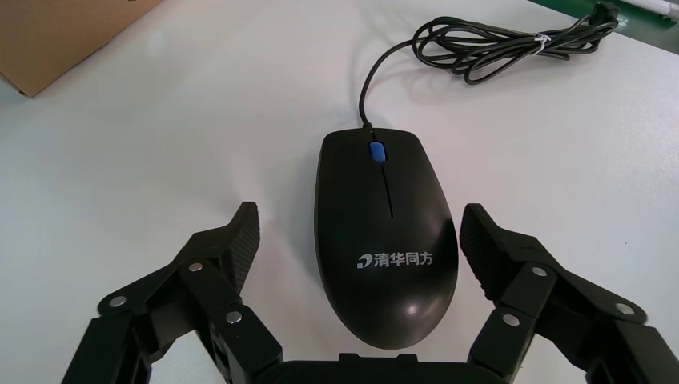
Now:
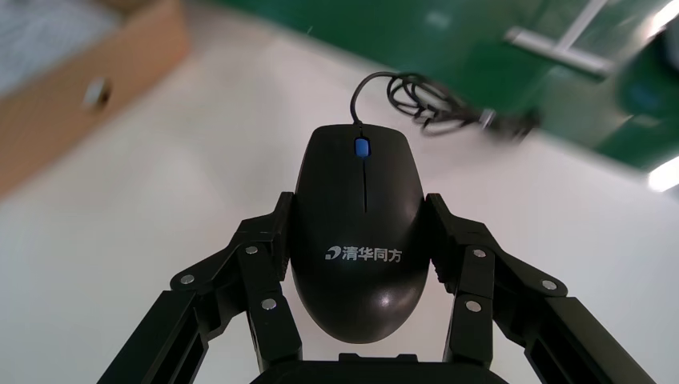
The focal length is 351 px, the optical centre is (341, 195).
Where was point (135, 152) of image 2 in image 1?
[178, 47]
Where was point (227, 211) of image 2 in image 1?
[282, 110]
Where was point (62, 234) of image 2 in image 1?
[106, 128]
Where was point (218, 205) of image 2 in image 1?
[272, 103]
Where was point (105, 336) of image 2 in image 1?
[156, 232]
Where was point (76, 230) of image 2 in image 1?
[119, 124]
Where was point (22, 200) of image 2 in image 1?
[63, 93]
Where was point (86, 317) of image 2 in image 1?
[135, 212]
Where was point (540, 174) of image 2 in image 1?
[646, 80]
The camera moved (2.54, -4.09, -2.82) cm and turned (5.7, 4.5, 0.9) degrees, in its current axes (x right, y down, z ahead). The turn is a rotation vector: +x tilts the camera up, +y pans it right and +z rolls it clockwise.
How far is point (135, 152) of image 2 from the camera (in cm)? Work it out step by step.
Same point in image 1: (178, 47)
Lens distortion: small
Corrected for the turn = (178, 47) rotated by (-5.7, -4.5, -0.9) degrees = (148, 84)
Disparity in y = 84 - 152 = -68 px
Pixels from centre = 84 - 195 = -111 px
Depth = (focal length * move down - pixels from centre * move ahead) / disparity = (351 * (-4.09) - (-111) * (-2.82)) / (-68) = (-1435.59 - 313.02) / (-68) = -1748.61 / (-68) = 25.7 cm
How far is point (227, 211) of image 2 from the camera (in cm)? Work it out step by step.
Same point in image 1: (282, 110)
Lens distortion: small
Corrected for the turn = (282, 110) rotated by (-5.7, -4.5, -0.9) degrees = (254, 146)
Disparity in y = 146 - 211 = -65 px
Pixels from centre = 146 - 195 = -49 px
Depth = (focal length * move down - pixels from centre * move ahead) / disparity = (351 * (-4.09) - (-49) * (-2.82)) / (-65) = (-1435.59 - 138.18) / (-65) = -1573.77 / (-65) = 24.2 cm
